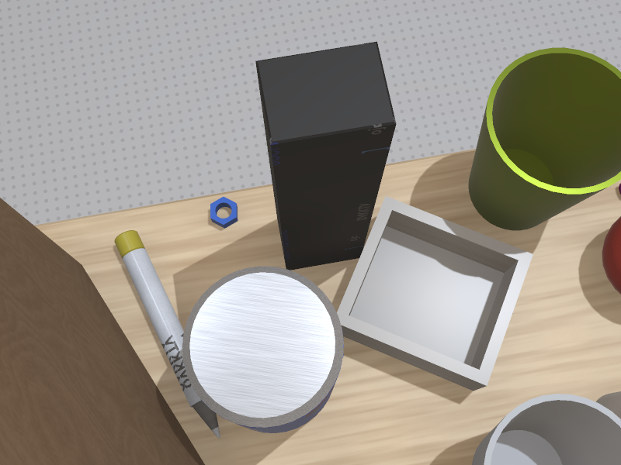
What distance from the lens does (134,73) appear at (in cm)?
117.8

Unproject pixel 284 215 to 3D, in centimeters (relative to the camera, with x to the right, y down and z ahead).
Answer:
(-1.2, -0.8, 35.4)

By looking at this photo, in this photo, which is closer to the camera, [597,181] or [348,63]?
[348,63]

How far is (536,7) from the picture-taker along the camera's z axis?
121.3 cm

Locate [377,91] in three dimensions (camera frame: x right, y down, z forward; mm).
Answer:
(25, -52, 278)

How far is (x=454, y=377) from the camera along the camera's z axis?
0.427 m

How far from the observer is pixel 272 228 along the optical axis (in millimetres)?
471

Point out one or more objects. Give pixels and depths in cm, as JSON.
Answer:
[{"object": "cup", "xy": [546, 137], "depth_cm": 45.9}, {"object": "marker", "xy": [161, 316], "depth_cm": 43.9}]

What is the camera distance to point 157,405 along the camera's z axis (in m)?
0.401

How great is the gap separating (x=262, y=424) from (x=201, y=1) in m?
1.006

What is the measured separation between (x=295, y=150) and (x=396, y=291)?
0.641 ft

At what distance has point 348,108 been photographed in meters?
0.276

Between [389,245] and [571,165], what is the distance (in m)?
0.119

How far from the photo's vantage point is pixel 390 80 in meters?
1.176

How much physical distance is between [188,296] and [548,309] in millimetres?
219

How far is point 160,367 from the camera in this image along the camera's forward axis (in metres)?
0.446

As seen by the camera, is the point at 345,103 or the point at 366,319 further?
the point at 366,319

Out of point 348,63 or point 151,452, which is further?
point 151,452
